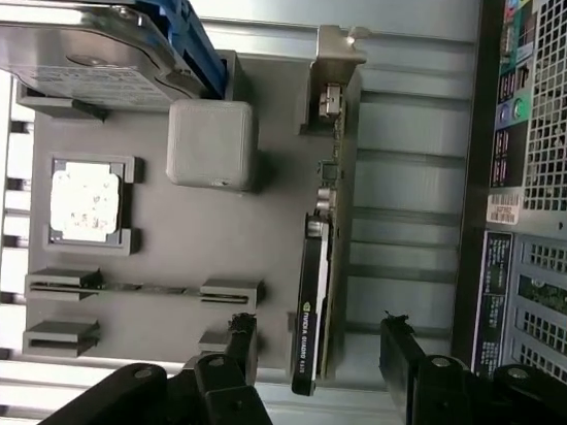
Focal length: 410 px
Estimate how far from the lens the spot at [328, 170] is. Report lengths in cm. 20.2cm or so.
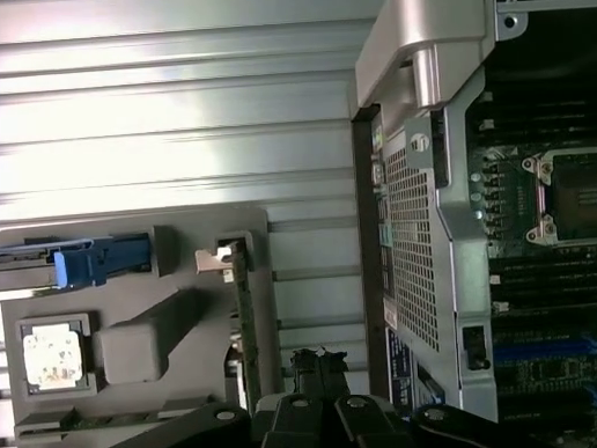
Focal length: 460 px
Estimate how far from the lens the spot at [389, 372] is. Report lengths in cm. 35.5cm or so.
